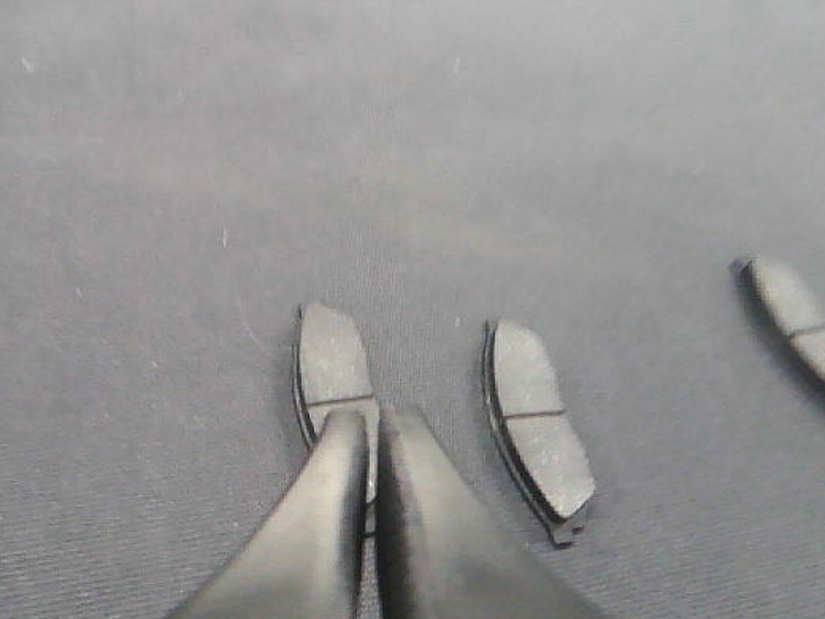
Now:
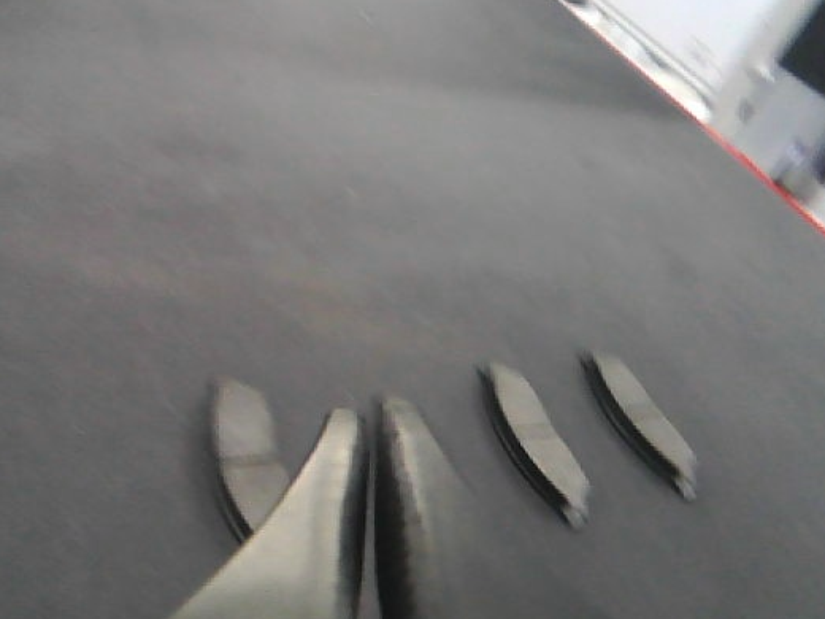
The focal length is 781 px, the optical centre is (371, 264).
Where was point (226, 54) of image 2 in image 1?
out of view
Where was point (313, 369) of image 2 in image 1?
[411, 285]
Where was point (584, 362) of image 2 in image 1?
[736, 269]
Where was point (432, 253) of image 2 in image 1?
[551, 135]
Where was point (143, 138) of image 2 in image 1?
[219, 15]
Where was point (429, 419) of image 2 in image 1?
[545, 341]
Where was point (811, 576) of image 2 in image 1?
out of view
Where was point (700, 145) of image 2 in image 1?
out of view
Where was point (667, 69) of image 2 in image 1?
out of view
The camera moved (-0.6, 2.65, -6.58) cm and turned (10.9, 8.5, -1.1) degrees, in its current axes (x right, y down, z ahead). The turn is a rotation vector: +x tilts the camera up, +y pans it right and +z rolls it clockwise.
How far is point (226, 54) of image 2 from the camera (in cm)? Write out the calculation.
Same point in image 1: out of view, so can't triangulate
Depth by eye: about 76.8 cm
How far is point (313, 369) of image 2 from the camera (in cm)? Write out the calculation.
Same point in image 1: (411, 285)
Lens distortion: small
Corrected for the turn = (411, 285) rotated by (-10.9, -8.5, 1.1) degrees = (292, 437)
Shift in y = 437 - 369 = 68 px
Pixels from centre = 437 - 264 = 173 px
Depth = (focal length * move down - pixels from centre * move ahead) / shift = (781 * 2.65 - 173 * (-6.58)) / 68 = (2069.65 - (-1138.34)) / 68 = 3207.99 / 68 = 47.2 cm
